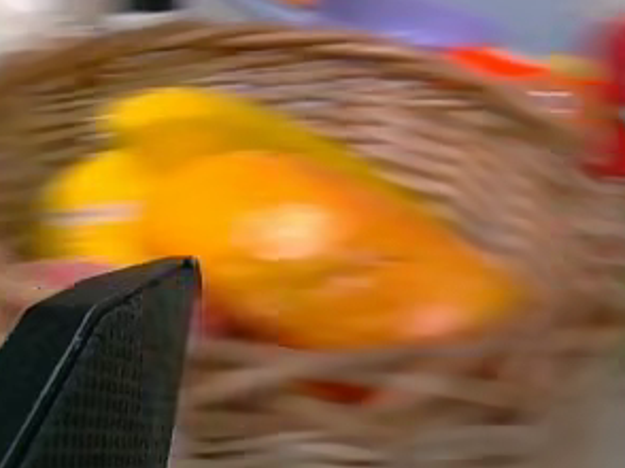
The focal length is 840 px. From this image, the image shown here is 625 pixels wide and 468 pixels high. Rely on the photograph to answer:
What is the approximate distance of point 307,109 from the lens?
0.324 metres

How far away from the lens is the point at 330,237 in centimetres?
21.3

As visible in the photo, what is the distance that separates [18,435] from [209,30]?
261 millimetres

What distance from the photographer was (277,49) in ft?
1.039

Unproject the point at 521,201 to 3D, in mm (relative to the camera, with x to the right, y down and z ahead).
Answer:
(68, -11, 266)

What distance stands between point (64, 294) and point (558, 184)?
190 millimetres

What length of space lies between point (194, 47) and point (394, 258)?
0.138 metres

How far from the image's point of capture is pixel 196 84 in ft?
1.033

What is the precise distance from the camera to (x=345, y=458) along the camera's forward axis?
0.505 ft

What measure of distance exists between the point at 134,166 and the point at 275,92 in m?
0.085

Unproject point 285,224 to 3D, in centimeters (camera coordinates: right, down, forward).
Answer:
(-0.6, -0.2, 21.7)

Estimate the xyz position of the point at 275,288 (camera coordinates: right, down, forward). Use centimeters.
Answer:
(-0.9, 1.3, 21.0)

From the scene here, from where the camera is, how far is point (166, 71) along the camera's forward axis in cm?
30.7

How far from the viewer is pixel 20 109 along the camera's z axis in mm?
266

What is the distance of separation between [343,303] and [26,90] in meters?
0.129

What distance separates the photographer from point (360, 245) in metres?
0.212

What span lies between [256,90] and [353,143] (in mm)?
42

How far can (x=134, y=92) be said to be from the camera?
0.302 meters
